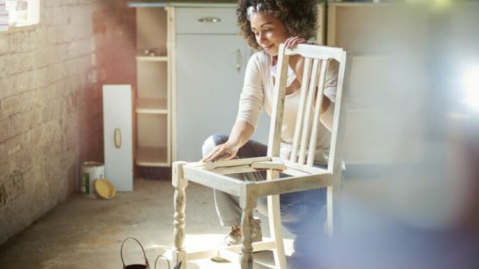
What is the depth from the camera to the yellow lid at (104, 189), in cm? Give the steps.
Opposite edges: (94, 188), (115, 188)
Actual span parallel to the image plane ≈ 11.0 cm
Span in pixels = 115 − 94 = 21 px
Focal length ≈ 760 px
Depth = focal length × actual span / span in pixels = 760 × 11.0 / 21 = 398.1 cm
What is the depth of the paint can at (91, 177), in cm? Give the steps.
Opposite edges: (92, 161), (92, 197)
Actual span parallel to the image plane ≈ 19.3 cm
Span in pixels = 197 − 161 = 36 px
Depth = focal length × actual span / span in pixels = 760 × 19.3 / 36 = 407.4 cm
